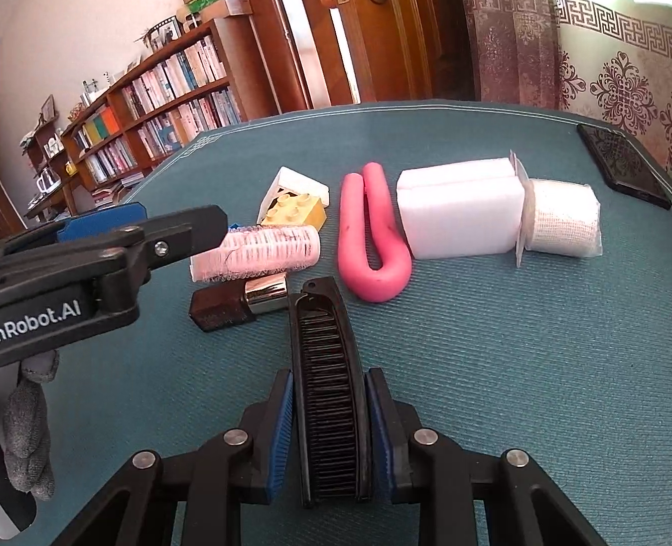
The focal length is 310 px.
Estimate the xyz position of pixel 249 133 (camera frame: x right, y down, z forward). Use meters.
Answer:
(-0.138, -0.230, 0.453)

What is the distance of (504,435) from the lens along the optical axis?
3.68 inches

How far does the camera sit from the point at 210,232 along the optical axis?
0.405 ft

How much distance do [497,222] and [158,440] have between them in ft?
0.68

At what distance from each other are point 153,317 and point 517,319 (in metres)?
0.22

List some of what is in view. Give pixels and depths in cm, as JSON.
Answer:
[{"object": "black comb", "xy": [327, 386], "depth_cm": 10.9}, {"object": "white sponge block", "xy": [457, 216], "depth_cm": 14.4}, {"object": "pink foam tube", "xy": [372, 236], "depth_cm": 17.4}, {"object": "gauze roll", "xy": [563, 221], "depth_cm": 12.0}]

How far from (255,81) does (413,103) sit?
98.2 cm

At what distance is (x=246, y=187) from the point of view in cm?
29.4

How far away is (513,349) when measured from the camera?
11.7 cm

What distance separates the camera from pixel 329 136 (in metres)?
0.35

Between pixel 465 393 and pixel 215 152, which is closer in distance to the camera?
pixel 465 393

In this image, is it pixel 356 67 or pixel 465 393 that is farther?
pixel 356 67

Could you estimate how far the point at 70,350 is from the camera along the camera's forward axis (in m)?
0.19

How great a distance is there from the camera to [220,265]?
14.9 centimetres

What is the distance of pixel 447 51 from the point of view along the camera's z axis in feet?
1.97

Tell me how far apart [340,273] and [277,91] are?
1.33 meters

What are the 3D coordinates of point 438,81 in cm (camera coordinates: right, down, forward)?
(24.8, -46.9, 61.1)

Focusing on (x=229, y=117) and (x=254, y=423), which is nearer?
(x=254, y=423)
